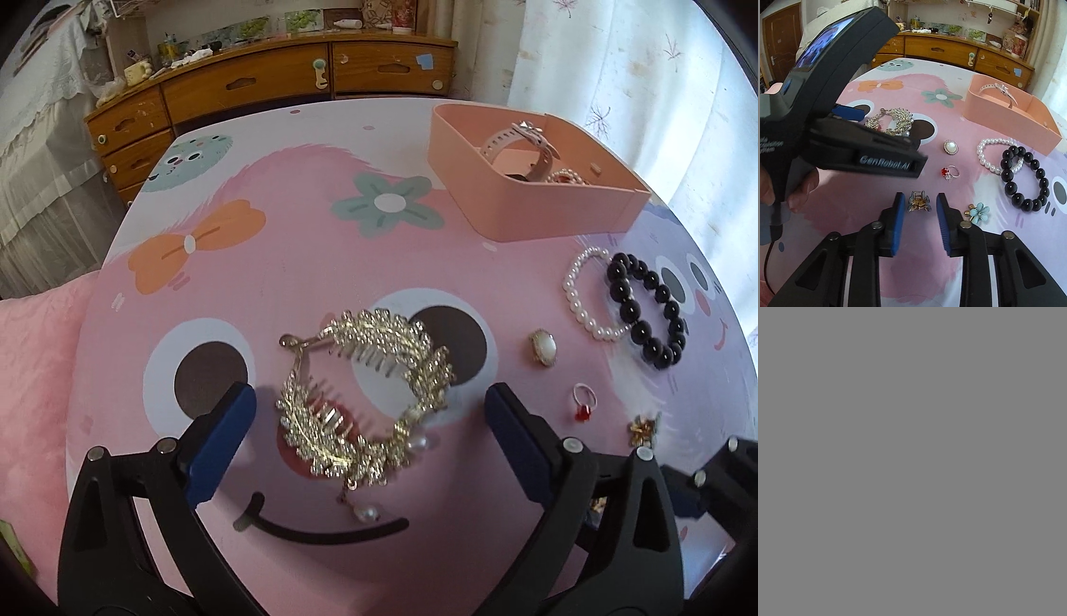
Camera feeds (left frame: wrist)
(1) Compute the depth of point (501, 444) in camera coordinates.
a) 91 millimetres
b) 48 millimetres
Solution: a) 91 millimetres
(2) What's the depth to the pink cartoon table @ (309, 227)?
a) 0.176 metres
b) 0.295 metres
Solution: a) 0.176 metres
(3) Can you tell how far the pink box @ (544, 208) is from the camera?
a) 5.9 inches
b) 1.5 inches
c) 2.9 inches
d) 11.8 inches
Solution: a) 5.9 inches
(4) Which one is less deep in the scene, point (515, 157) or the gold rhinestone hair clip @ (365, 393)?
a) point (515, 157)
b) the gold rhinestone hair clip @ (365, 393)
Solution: b) the gold rhinestone hair clip @ (365, 393)
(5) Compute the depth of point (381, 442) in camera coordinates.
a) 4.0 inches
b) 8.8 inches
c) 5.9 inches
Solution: a) 4.0 inches
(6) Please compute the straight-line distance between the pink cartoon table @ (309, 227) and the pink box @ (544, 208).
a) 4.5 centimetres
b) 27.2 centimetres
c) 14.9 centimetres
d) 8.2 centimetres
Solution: c) 14.9 centimetres
